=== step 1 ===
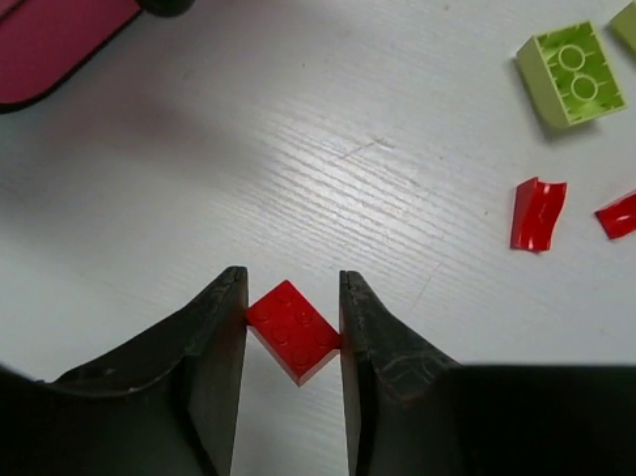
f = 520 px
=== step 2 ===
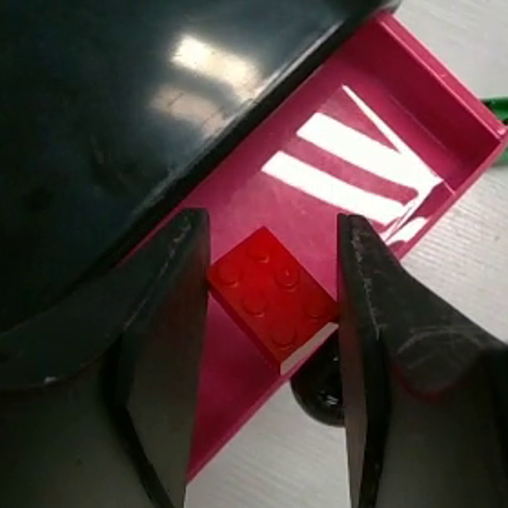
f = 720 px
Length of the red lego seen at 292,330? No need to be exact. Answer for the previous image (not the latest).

1 in

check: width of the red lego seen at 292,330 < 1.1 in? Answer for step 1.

Yes

